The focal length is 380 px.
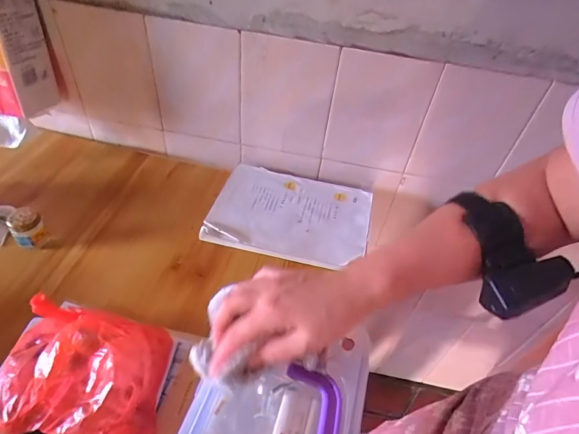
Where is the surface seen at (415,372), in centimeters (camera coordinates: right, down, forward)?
(41.3, 51.1, 124.7)

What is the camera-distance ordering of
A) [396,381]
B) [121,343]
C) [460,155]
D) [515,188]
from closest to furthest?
[515,188] < [121,343] < [460,155] < [396,381]

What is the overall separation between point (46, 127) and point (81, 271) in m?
0.379

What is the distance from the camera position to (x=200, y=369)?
32.7 centimetres

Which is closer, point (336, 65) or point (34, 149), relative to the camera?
point (336, 65)

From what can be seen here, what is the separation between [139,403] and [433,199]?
577mm

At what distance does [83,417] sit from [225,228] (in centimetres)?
31.2

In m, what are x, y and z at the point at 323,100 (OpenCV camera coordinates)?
(0.056, -0.194, 0.631)

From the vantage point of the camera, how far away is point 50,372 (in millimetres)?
372

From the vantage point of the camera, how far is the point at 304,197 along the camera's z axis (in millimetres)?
667

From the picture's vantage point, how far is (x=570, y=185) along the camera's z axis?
0.955 feet

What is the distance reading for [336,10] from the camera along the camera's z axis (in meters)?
0.540

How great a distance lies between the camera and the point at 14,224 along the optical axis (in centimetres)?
52.6

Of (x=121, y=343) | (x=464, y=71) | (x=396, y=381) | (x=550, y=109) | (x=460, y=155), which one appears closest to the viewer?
(x=121, y=343)

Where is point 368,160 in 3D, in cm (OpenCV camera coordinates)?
(14.3, -10.2, 68.1)

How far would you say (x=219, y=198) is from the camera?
25.35 inches

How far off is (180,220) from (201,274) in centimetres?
11.9

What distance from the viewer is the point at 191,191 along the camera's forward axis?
0.666 metres

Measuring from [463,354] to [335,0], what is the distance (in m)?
1.014

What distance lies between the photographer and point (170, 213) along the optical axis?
2.075 ft

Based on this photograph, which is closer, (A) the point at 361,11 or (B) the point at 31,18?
(A) the point at 361,11

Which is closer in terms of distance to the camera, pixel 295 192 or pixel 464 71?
pixel 464 71
